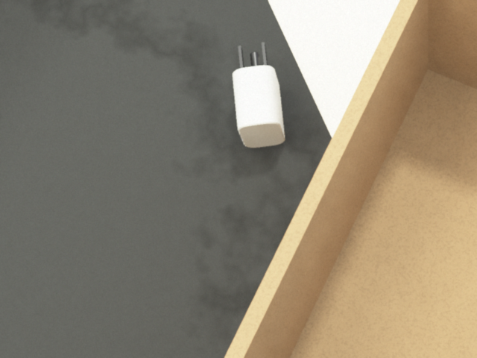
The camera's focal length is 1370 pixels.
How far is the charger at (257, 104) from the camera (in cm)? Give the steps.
Actual size ≈ 5.2 cm
Edges: (252, 52), (262, 146)
Size in the image = √((262 − 252)² + (146 − 52)²) = 95 px
Depth = focal length × actual size ÷ size in the image = 1370 × 5.2 ÷ 95 = 75.0 cm
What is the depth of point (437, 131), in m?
0.729
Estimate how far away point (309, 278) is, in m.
0.663
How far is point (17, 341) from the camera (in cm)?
72.9
